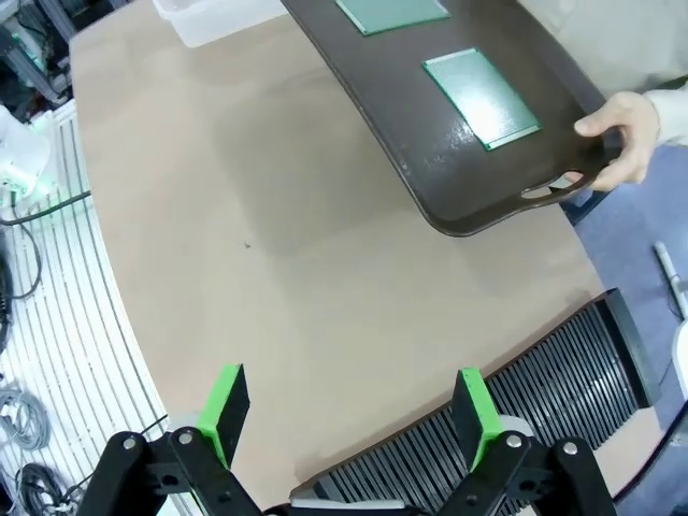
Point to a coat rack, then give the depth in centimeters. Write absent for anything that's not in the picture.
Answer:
absent
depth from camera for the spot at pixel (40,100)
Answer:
148.8 cm
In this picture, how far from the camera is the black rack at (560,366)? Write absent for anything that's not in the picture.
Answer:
41.7 cm
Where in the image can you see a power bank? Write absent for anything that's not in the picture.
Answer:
absent
